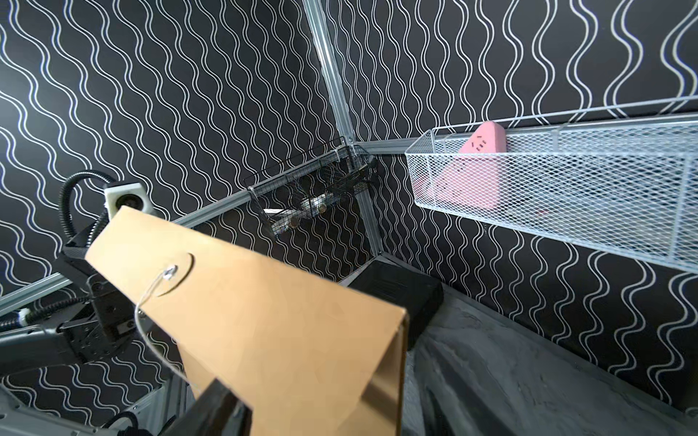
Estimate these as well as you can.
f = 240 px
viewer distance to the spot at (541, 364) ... 46.3 centimeters
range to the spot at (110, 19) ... 51.8 centimeters
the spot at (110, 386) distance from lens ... 64.1 centimeters
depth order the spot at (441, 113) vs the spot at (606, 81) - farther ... the spot at (441, 113)
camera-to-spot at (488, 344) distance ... 52.3 centimeters
